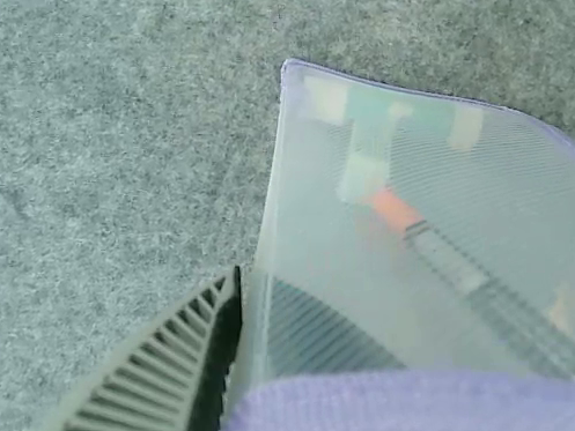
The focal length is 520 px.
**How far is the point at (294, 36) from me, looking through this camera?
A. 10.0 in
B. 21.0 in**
A. 10.0 in

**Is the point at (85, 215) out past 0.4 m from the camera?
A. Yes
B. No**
B. No

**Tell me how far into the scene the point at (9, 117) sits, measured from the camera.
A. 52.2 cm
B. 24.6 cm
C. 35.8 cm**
B. 24.6 cm

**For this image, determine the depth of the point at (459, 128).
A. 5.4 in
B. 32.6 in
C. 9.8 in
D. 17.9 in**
C. 9.8 in

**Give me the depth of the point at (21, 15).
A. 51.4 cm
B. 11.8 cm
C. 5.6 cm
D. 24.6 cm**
D. 24.6 cm

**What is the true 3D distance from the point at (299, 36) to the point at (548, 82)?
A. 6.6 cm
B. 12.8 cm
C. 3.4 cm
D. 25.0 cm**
B. 12.8 cm

